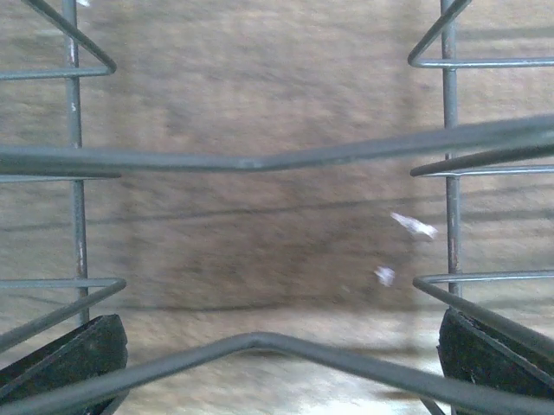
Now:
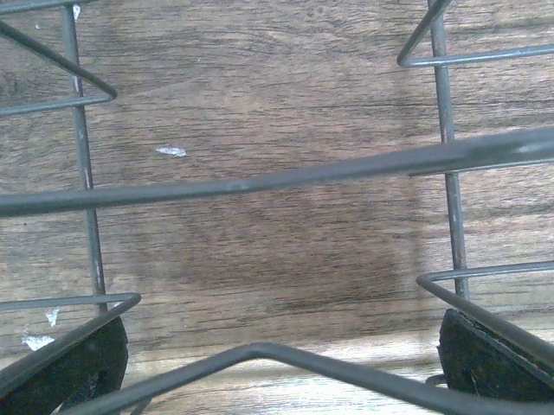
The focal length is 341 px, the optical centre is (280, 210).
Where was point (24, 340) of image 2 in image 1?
out of view
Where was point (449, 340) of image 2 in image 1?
on the gripper
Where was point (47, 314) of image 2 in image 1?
out of view
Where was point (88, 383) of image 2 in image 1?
on the gripper
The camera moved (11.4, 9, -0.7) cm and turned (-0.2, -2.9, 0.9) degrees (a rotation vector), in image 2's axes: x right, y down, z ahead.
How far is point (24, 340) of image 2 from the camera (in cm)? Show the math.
In image 1: out of view, so can't triangulate
Estimated depth ≈ 12.4 cm
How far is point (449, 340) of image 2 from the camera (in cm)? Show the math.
In image 1: it moves with the camera, so can't triangulate
Estimated depth ≈ 8.8 cm
